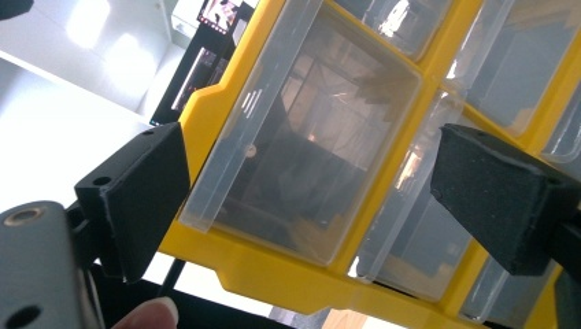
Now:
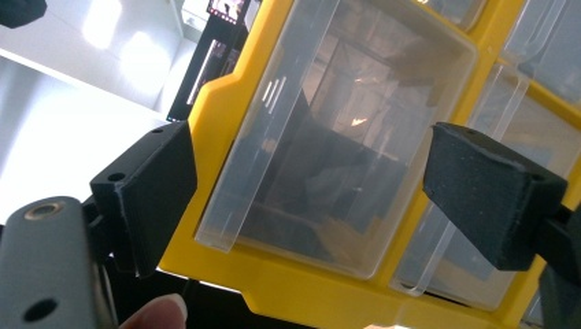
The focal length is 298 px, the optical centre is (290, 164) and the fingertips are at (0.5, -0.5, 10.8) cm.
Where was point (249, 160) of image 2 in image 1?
[228, 158]
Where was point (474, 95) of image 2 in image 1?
[421, 114]
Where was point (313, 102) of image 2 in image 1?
[289, 111]
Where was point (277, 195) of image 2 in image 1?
[253, 194]
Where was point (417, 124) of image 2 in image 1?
[375, 135]
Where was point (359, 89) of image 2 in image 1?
[332, 103]
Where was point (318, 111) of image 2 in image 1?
[294, 120]
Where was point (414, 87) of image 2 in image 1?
[376, 104]
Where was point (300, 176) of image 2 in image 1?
[275, 177]
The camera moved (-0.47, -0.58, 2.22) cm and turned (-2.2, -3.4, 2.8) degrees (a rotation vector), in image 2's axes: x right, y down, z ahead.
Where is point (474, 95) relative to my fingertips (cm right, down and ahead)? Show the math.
Match in image 1: (421, 114)
Lens distortion: small
Corrected for the turn = (421, 114) rotated by (2.2, 3.4, -2.8) degrees = (441, 94)
Disparity in x = 441 - 474 = -33 px
Pixels from centre = 441 - 290 = 151 px
Depth = (focal length * move right - pixels from centre * move ahead) / disparity = (298 * (-0.47) - 151 * 2.22) / (-33) = (-140.06 - 335.22) / (-33) = -475.28 / (-33) = 14.4 cm
Right of the camera = (x - centre x) * depth / focal length = (474 - 290) * 14.4 / 298 = 8.9 cm
Down from the camera = (y - centre y) * depth / focal length = (95 - 164) * 14.4 / 298 = -3.3 cm
From the fingertips = (right, down, depth) - fingertips = (8.9, -3.3, 14.4) - (0.5, -0.5, 10.8) = (8.4, -2.8, 3.6) cm
Between the fingers? no
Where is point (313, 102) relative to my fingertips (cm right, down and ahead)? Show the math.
Match in image 1: (289, 111)
Lens distortion: small
Corrected for the turn = (289, 111) rotated by (2.2, 3.4, -2.8) degrees = (304, 99)
Disparity in x = 304 - 313 = -9 px, too small to triangulate
Depth ~ 11.9 cm
Right of the camera = (x - centre x) * depth / focal length = (313 - 290) * 11.9 / 298 = 0.9 cm
Down from the camera = (y - centre y) * depth / focal length = (102 - 164) * 11.9 / 298 = -2.5 cm
From the fingertips = (right, down, depth) - fingertips = (0.9, -2.5, 11.9) - (0.5, -0.5, 10.8) = (0.4, -2.0, 1.1) cm
Between the fingers? no
